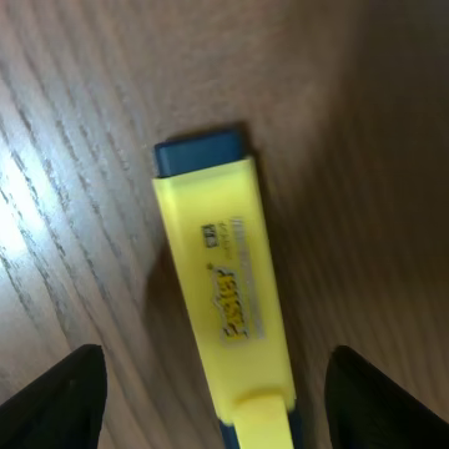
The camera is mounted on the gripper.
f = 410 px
(1) What left-right and up-down translation of the end effector aligns it with the yellow highlighter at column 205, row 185, leaving depth alone, in inches?
Solution: 0.0 inches left, then 1.5 inches up.
(2) What is the remaining forward travel for the fingers to reach the yellow highlighter, in inches?
Solution: About 0.9 inches.
